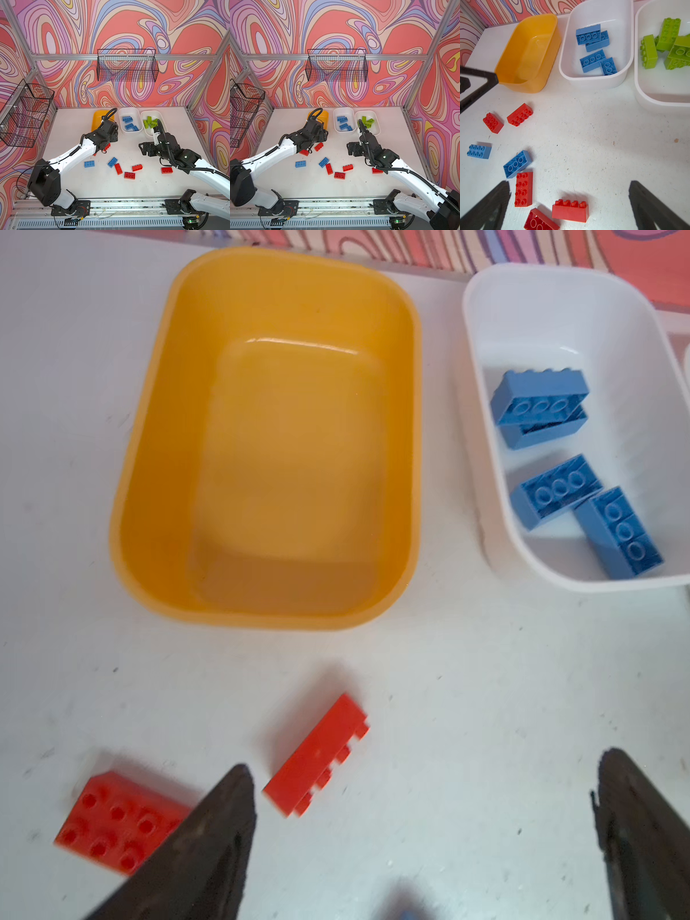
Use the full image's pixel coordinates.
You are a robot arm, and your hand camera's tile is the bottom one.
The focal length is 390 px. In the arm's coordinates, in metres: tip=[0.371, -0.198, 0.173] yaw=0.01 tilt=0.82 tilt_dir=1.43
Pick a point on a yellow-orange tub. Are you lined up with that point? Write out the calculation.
Yellow-orange tub: pixel (149, 499)
Where the gripper would land, going straight down: (351, 749)
Offset right in the image ~ -0.122 m
Offset up in the image ~ 0.128 m
Image right, in the arm's axes = (cos(yaw), sin(yaw)) = (cos(0.01), sin(0.01)) = (1.000, 0.010)
Image up, in the arm's axes = (-sin(yaw), cos(yaw)) = (-0.010, 1.000)
Move = offset right * image right + offset up * image up = -0.122 * (1.000, 0.010) + 0.128 * (-0.010, 1.000) = (-0.123, 0.127) m
Target = tip + move = (0.371, -0.198) + (-0.123, 0.127) = (0.248, -0.071) m
Distance to move = sqrt((-0.123)**2 + 0.127**2) = 0.177 m
Lined up (within 0.02 m)? 0.177 >= 0.02, so no
